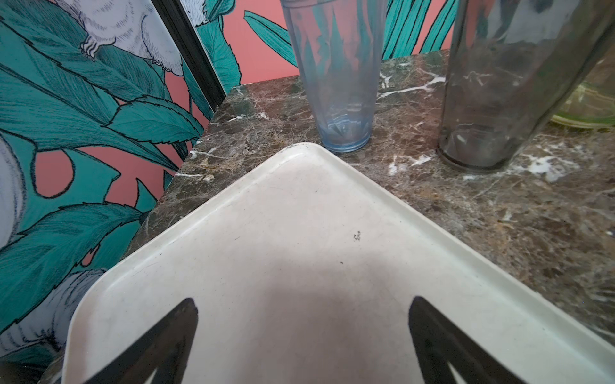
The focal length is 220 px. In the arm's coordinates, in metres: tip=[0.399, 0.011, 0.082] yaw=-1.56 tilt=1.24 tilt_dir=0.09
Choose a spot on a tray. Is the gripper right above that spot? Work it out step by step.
Tray: at (302, 260)
Where the gripper would land: (322, 343)
Gap right in the picture ~ -0.012 m
Gap up in the picture ~ 0.055 m
Picture right, in the arm's axes = (cos(yaw), sin(yaw)) = (cos(-1.56), sin(-1.56)) = (0.011, -1.000)
Picture up, in the arm's axes = (-sin(yaw), cos(yaw)) = (1.000, 0.011)
Move = gap right * picture right + gap up * picture up = -0.012 * (0.011, -1.000) + 0.055 * (1.000, 0.011) = (0.055, 0.013) m
Goal = tip + move = (0.399, 0.011) + (0.055, 0.013) = (0.454, 0.024) m
Length of the move = sqrt(0.055**2 + 0.013**2) = 0.057 m
Lined up (within 0.02 m)? 0.057 >= 0.02, so no
